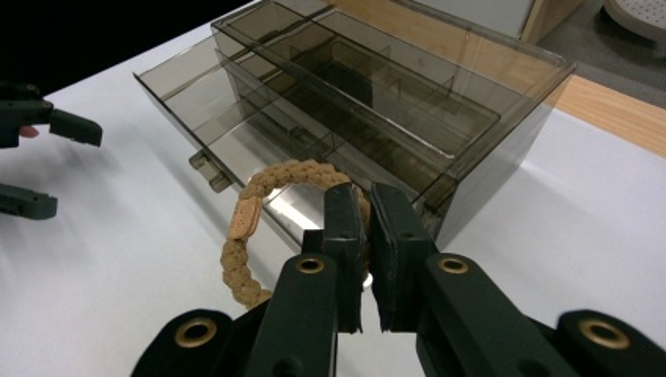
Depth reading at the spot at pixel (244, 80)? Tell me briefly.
281 mm.
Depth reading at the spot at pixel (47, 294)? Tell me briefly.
257 mm.
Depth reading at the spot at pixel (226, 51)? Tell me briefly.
281 mm.
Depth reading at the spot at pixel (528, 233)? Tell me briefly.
259 mm.
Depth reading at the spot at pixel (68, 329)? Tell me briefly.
240 mm.
